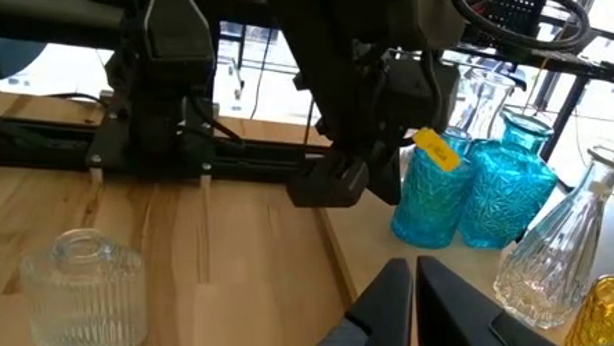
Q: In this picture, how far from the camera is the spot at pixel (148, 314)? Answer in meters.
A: around 0.354 m
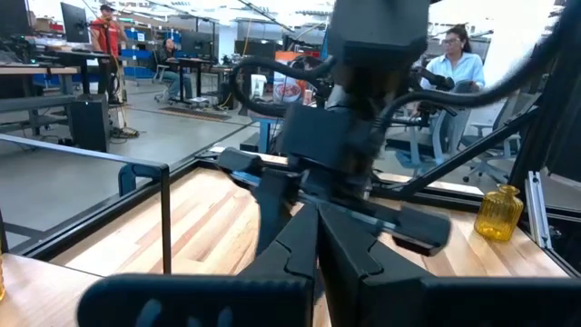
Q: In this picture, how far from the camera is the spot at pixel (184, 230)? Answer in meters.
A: around 0.478 m
